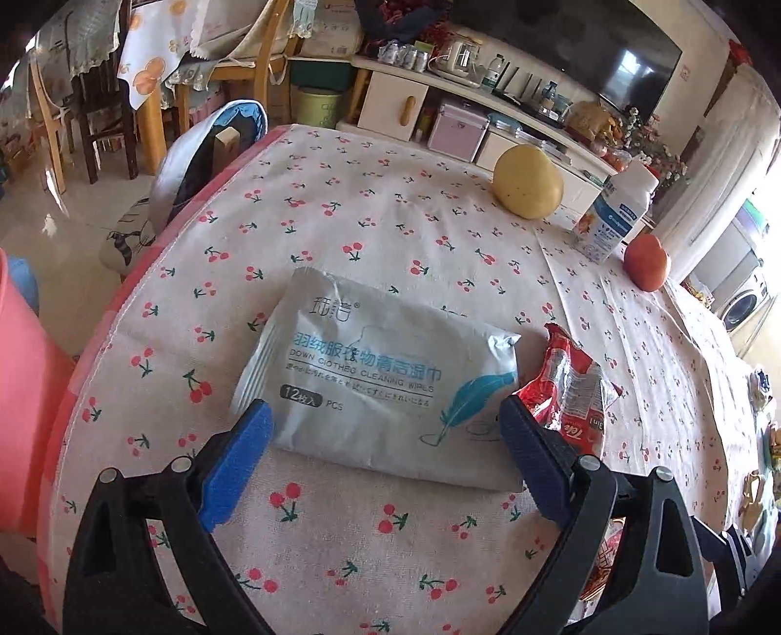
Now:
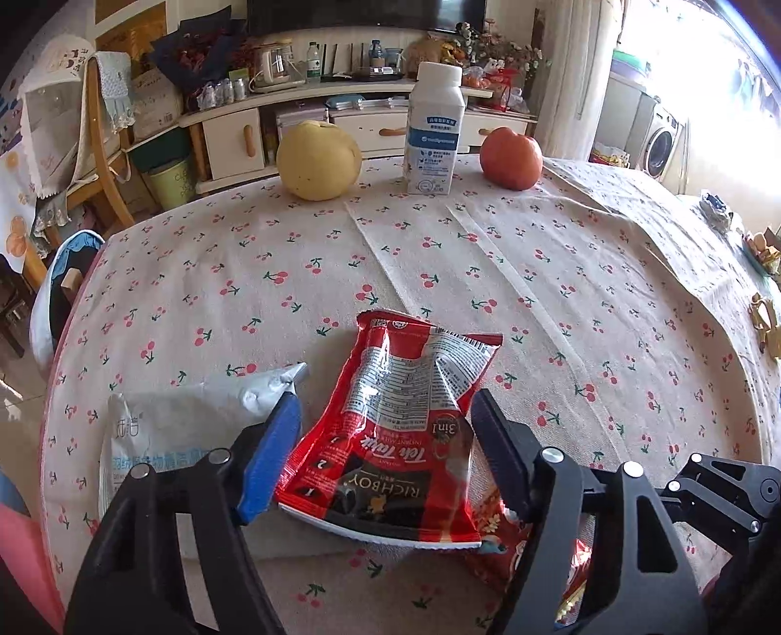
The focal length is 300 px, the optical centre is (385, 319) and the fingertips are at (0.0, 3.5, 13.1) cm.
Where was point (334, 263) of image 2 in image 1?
[527, 272]
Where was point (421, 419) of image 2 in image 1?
[582, 411]
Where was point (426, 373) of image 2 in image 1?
[590, 385]
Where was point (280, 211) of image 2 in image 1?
[484, 203]
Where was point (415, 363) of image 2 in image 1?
[581, 376]
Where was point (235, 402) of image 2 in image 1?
[481, 340]
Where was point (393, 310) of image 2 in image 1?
[566, 333]
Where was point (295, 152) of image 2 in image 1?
[524, 169]
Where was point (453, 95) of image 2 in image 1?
[645, 200]
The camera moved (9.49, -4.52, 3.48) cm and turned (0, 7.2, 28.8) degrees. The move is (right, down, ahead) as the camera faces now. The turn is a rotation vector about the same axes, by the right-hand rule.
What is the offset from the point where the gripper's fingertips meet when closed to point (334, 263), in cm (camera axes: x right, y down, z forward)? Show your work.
In image 1: (527, 272)
Lens distortion: too large to triangulate
Estimated depth ≈ 20.9 cm
Right of the camera ≈ -3.7 cm
Down from the camera ≈ -4.0 cm
From the fingertips = (right, down, depth) − fingertips = (-3.7, -4.0, 20.9) − (0.0, 3.5, 13.1) = (-3.7, -7.5, 7.8) cm
Would the fingertips close on that exact spot? no
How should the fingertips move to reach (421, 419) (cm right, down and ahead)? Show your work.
In image 1: (582, 411)
Lens distortion: too large to triangulate
Estimated depth ≈ 11.5 cm
Right of the camera ≈ 1.4 cm
Down from the camera ≈ 4.0 cm
From the fingertips = (right, down, depth) − fingertips = (1.4, 4.0, 11.5) − (0.0, 3.5, 13.1) = (1.4, 0.5, -1.6) cm
Would the fingertips close on that exact spot? yes
